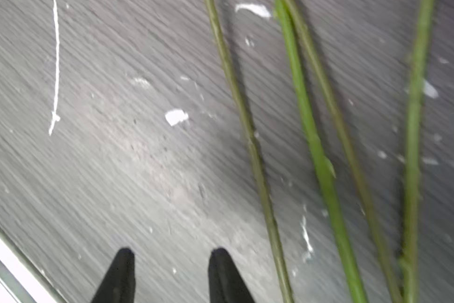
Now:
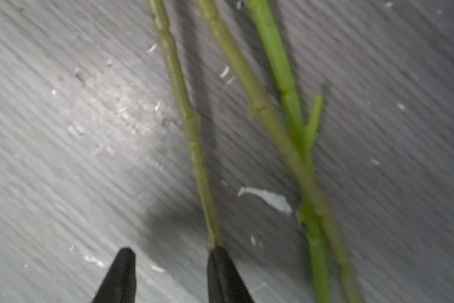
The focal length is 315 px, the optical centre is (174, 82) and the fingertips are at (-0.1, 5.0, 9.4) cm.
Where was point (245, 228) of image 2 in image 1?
[241, 34]
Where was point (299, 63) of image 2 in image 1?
out of view
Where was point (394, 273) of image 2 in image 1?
[341, 47]
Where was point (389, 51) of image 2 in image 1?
out of view
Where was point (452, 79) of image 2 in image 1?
out of view
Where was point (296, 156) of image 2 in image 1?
out of view
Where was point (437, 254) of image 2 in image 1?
[366, 28]
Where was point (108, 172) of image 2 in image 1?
[152, 10]
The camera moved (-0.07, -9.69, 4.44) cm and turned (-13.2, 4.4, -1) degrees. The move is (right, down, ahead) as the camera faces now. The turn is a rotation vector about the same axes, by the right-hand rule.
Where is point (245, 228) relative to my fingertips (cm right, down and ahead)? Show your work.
In image 1: (241, 34)
Lens distortion: small
Corrected for the turn = (241, 34) rotated by (13.2, -4.4, 1) degrees = (221, -42)
Disparity in y = -42 - 228 = -270 px
Pixels from centre = -42 - 82 = -124 px
Depth = (focal length · move down - pixels from centre · move ahead) / disparity = (315 · (-9.69) - (-124) · 4.44) / (-270) = (-3052.35 - (-550.56)) / (-270) = -2501.79 / (-270) = 9.3 cm
Right of the camera ≈ 2.1 cm
Down from the camera ≈ 4.0 cm
Offset = (right, down, depth) - fingertips = (2.1, 4.0, 9.3) - (-0.1, 5.0, 9.4) = (2.2, -1.0, -0.1) cm
Between the fingers? maybe
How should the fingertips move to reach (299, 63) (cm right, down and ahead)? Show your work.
In image 1: out of view, so can't triangulate
Estimated depth ≈ 8.4 cm
Right of the camera = (x - centre x) · depth / focal length = (299 - 174) · 8.4 / 315 = 3.3 cm
Down from the camera = (y - centre y) · depth / focal length = (63 - 82) · 8.4 / 315 = -0.5 cm
Offset = (right, down, depth) - fingertips = (3.3, -0.5, 8.4) - (-0.1, 5.0, 9.4) = (3.4, -5.5, -1.0) cm
Between the fingers? no
